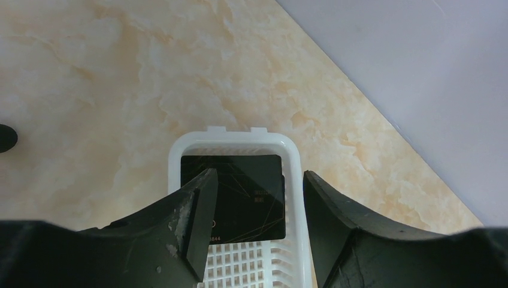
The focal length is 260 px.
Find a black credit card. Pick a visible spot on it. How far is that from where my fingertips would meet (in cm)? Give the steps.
Where the fingertips would meet: pixel (258, 177), depth ~ 14.9 cm
Black credit card: pixel (249, 219), depth ~ 20.9 cm
Forward = object depth - fingertip depth = 20.9 - 14.9 = 6.0 cm
Right of the fingertips ~ -0.7 cm
Down from the fingertips ~ 4.1 cm
Total distance = sqrt(forward**2 + right**2 + down**2) = sqrt(6.0**2 + (-0.7)**2 + 4.1**2) = 7.3 cm
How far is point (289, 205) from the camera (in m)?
0.220
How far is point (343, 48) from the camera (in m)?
0.293
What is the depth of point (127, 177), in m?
0.207
